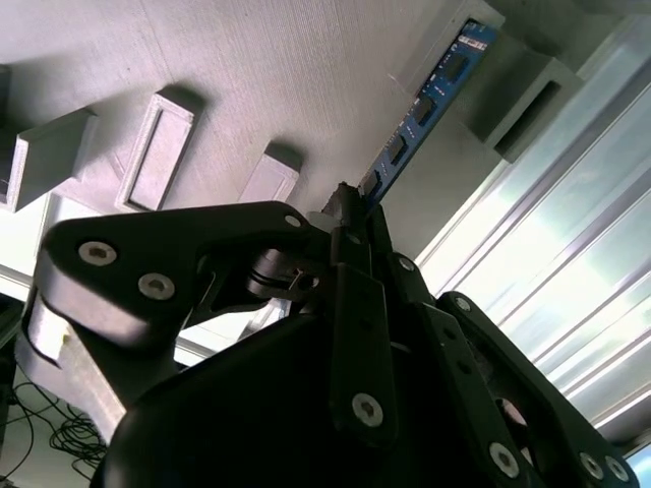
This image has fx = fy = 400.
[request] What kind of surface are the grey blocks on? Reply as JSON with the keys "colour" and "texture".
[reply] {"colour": "grey", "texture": "finely ridged"}
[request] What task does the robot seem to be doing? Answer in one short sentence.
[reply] The gripper is handling a thin circuit board near a grey slotted holder.
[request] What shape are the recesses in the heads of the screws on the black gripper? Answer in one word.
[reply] Hexagonal
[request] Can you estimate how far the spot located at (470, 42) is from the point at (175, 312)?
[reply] Roughly 4.6 in.
